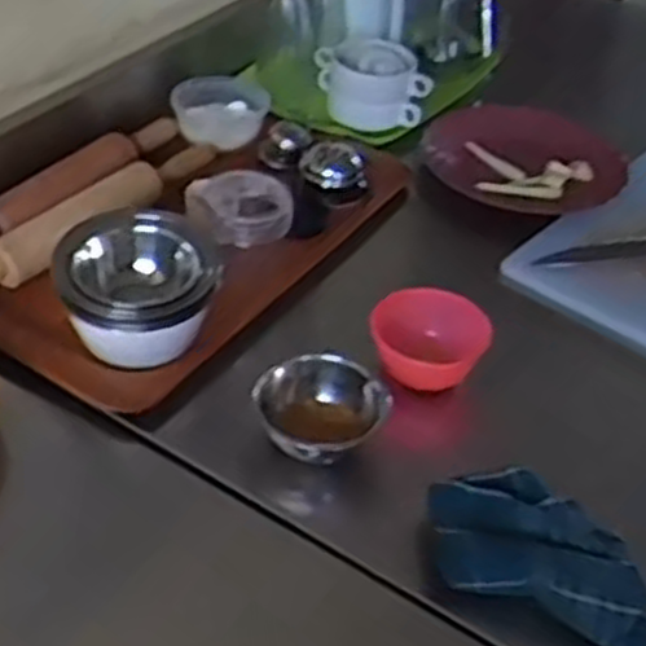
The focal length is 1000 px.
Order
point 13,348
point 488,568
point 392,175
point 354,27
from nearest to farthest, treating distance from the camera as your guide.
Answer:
point 488,568, point 13,348, point 392,175, point 354,27

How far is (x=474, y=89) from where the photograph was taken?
155.0 cm

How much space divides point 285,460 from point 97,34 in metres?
0.524

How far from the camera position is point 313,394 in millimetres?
867

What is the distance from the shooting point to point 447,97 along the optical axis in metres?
1.526

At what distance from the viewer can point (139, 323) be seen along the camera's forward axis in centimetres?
82.3

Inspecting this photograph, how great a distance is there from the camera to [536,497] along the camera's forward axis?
77.3 centimetres

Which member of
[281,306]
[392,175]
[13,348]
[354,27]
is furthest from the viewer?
[354,27]

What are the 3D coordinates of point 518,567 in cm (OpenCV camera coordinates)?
(13.8, 17.3, 73.1)

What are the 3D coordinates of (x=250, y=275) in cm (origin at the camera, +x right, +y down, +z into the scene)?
(-7.4, -4.9, 102.0)

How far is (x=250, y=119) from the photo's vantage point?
1171 mm

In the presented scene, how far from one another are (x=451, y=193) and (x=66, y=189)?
1.439 ft

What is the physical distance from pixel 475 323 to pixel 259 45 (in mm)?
548

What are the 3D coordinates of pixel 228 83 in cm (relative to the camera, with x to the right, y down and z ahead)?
(-11.4, -28.9, 119.8)

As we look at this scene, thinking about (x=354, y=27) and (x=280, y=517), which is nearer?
(x=280, y=517)

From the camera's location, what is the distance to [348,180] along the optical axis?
110.0cm

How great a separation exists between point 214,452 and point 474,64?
86.6 centimetres

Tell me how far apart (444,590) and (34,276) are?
46.7cm

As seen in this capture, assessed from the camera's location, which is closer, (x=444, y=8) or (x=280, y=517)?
(x=280, y=517)

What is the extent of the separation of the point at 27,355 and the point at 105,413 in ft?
0.328

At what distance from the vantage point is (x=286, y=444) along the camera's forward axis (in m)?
0.788

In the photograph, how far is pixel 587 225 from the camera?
1171 millimetres

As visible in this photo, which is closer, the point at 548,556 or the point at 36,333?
the point at 548,556
